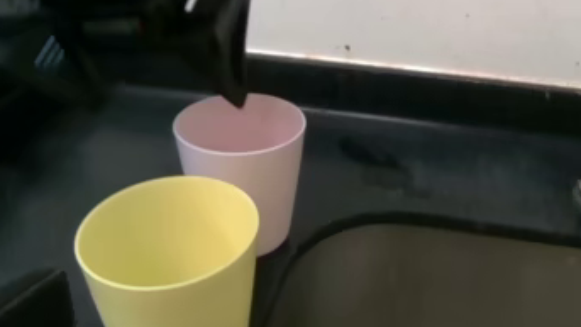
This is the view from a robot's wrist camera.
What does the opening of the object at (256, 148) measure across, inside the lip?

0.066 m

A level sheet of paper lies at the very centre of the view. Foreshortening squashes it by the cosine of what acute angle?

57°

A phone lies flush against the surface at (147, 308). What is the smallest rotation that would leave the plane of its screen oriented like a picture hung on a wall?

5°

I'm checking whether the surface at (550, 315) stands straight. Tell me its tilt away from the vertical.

20°

